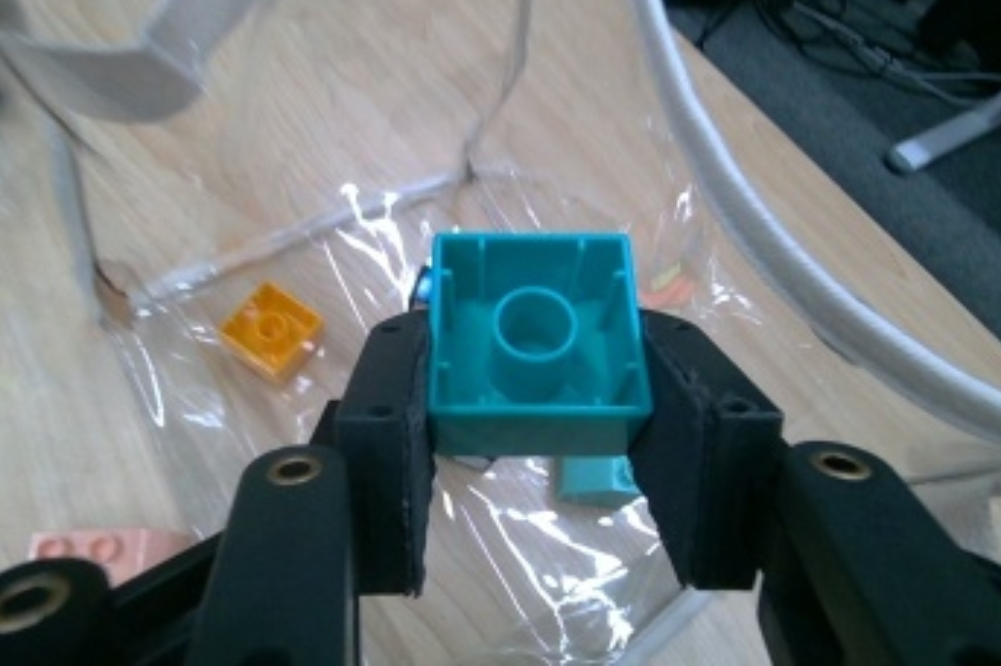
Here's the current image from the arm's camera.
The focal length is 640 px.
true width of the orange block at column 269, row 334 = 3.4 cm
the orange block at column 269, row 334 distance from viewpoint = 27.3 cm
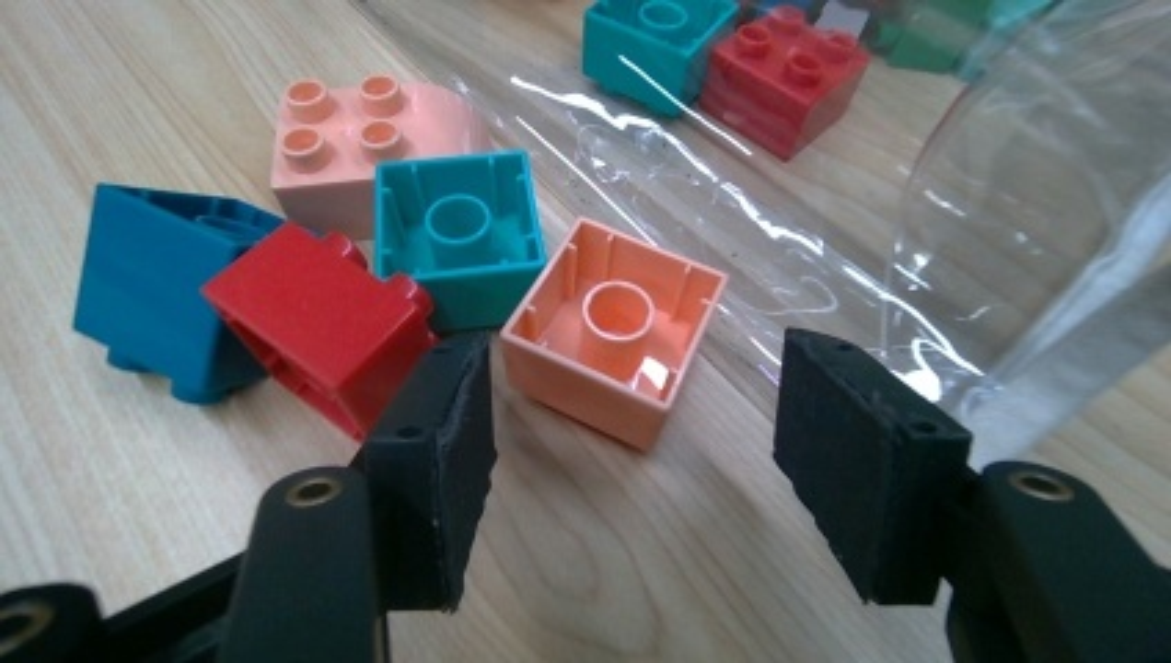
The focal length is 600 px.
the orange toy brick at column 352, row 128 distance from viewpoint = 13.4 cm
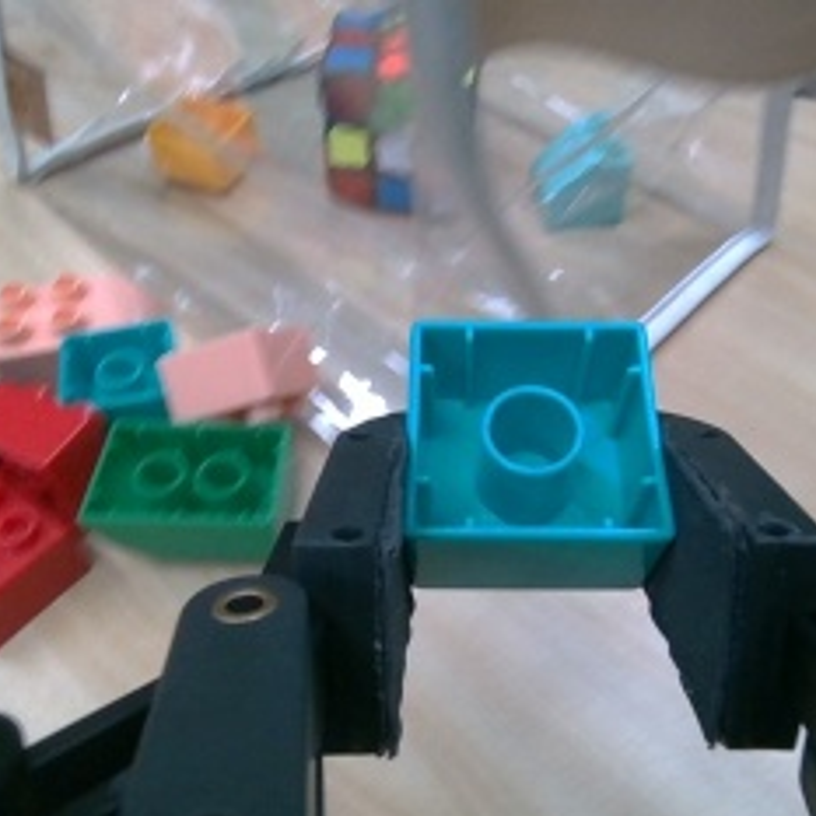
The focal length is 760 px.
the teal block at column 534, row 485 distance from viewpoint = 9.1 cm
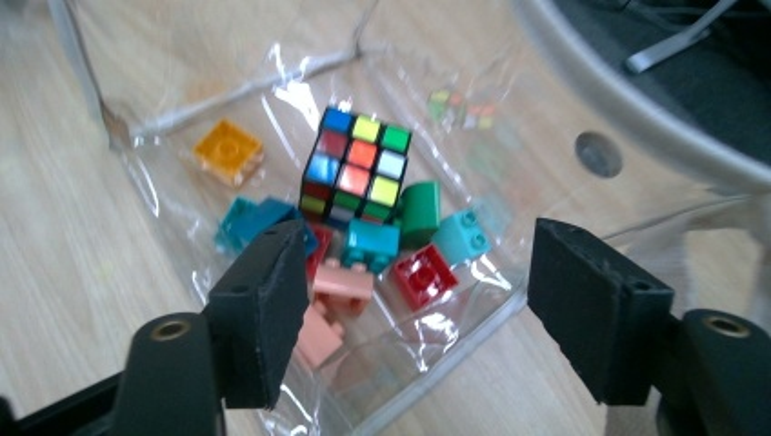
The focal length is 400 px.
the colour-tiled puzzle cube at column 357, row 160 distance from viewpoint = 22.9 cm
